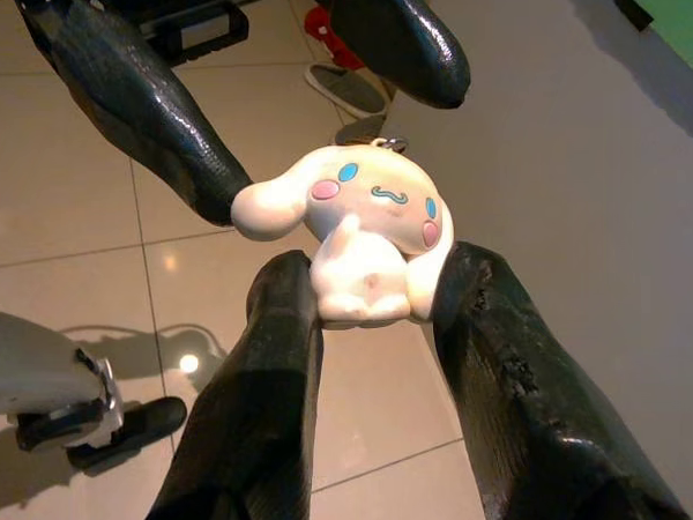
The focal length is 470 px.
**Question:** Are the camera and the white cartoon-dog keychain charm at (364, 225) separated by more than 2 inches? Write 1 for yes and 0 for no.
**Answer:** 1

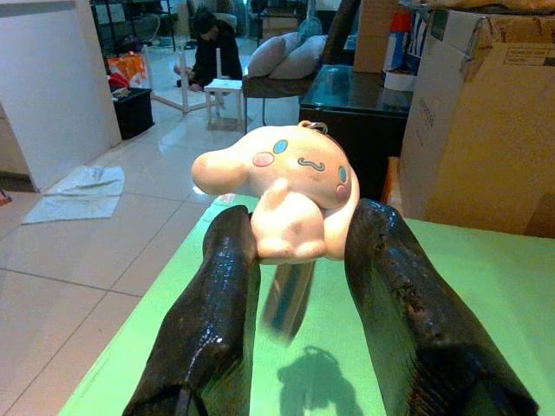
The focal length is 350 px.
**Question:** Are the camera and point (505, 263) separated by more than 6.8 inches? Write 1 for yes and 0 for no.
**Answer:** 1

